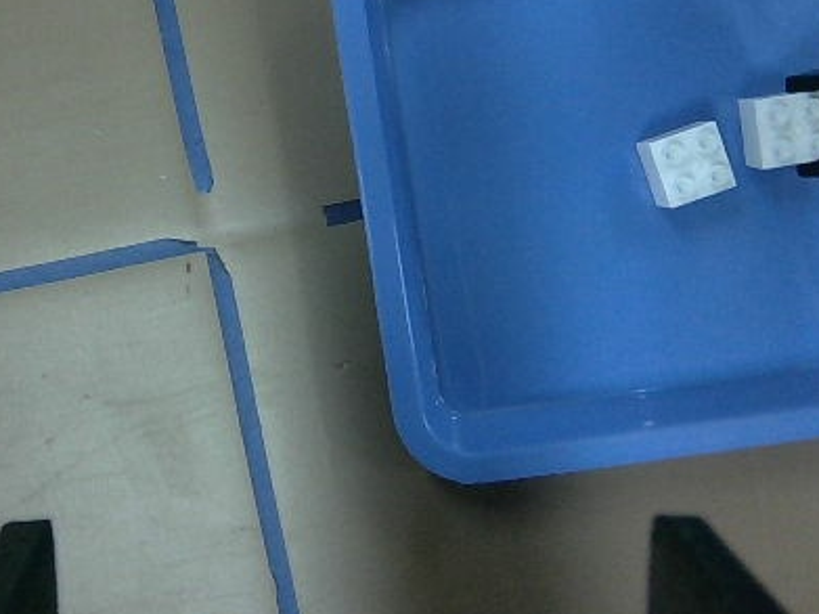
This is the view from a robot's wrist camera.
The block at (683,160) appears at a camera distance of 18 inches.
